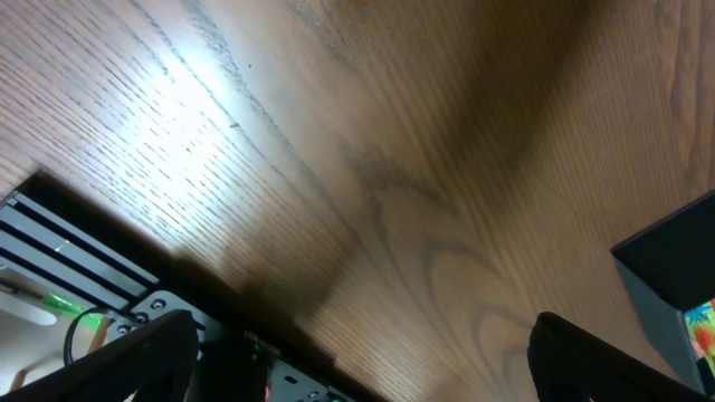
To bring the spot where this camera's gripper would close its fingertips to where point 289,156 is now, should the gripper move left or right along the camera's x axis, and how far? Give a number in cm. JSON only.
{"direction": "left", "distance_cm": 4.8}

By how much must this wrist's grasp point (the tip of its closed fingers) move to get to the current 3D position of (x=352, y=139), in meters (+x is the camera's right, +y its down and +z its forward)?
(-0.004, -0.078, 0.159)

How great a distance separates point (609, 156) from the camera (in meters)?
0.30

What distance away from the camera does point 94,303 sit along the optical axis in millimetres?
265

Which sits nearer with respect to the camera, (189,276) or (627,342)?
(189,276)

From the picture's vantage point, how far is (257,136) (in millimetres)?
243

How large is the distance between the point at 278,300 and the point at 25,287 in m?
0.18

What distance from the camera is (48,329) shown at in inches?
11.13

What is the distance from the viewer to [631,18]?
0.793 feet

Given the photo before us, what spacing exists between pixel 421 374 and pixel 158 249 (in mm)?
319

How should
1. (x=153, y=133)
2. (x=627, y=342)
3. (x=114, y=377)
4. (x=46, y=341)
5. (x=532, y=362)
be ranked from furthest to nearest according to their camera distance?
(x=627, y=342)
(x=46, y=341)
(x=153, y=133)
(x=532, y=362)
(x=114, y=377)

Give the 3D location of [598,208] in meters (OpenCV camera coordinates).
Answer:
(0.218, 0.006, 0.329)

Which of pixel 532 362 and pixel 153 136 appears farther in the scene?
pixel 153 136

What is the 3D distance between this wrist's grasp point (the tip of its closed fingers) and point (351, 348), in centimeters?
30.6

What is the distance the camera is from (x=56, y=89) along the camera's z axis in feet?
0.68

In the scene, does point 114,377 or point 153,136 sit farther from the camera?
point 153,136

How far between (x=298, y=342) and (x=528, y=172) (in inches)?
10.40

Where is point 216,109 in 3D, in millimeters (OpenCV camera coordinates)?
(-91, -58, 229)

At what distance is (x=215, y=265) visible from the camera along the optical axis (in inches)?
11.48

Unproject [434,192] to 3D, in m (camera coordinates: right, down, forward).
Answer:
(0.059, -0.007, 0.290)

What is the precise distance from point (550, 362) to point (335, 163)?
200 mm

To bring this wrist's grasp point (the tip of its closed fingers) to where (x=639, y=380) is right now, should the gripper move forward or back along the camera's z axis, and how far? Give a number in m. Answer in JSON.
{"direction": "back", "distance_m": 0.035}

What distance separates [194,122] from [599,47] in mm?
278

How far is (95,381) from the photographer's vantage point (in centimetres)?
6.2

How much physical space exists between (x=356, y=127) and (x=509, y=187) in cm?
14.1

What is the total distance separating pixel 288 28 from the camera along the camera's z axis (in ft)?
0.69

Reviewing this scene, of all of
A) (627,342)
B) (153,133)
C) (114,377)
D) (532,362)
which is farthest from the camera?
(627,342)
